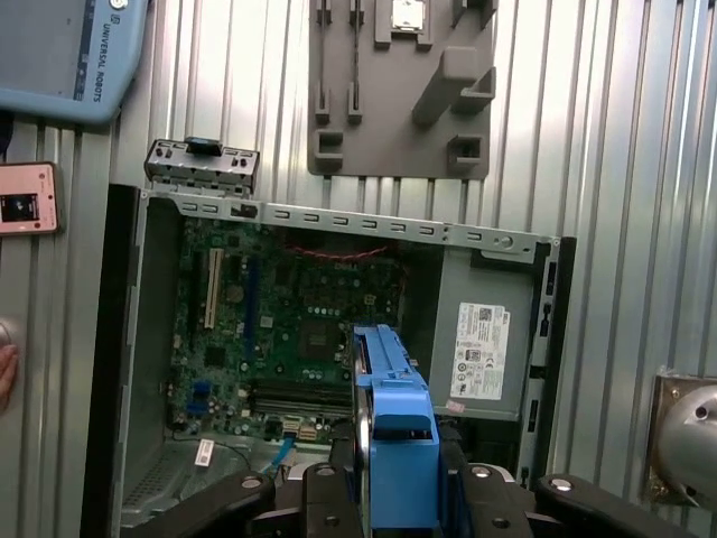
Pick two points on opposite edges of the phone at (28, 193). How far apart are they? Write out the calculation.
Real size ≈ 7.5 cm
Edges: (27, 164), (30, 233)
Size in the image = √((30 − 27)² + (233 − 164)²) = 69 px
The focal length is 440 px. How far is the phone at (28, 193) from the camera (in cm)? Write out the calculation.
Depth = focal length × real size / size in the image = 440 × 7.5 / 69 = 47.8 cm
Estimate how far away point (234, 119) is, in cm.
49.3
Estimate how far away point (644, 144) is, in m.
0.520
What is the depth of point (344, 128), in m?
0.493
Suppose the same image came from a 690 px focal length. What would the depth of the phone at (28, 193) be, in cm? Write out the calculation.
Depth = focal length × real size / size in the image = 690 × 7.5 / 69 = 75.0 cm
